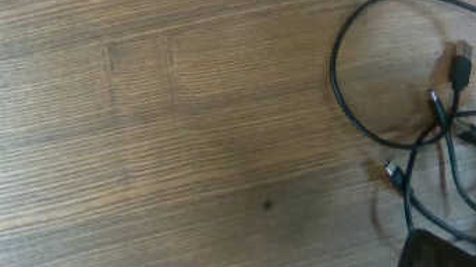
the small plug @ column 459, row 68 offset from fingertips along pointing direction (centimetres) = 20.7
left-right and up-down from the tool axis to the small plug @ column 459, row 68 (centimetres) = right 18.2, down 4.8
